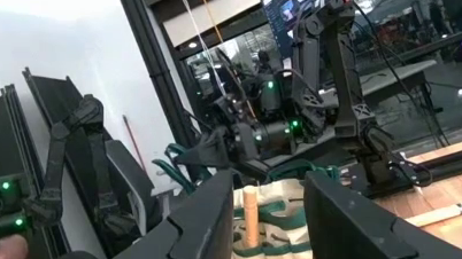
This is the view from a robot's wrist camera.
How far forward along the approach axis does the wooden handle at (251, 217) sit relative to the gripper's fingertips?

30.1 centimetres

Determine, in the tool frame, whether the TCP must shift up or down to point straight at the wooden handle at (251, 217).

down

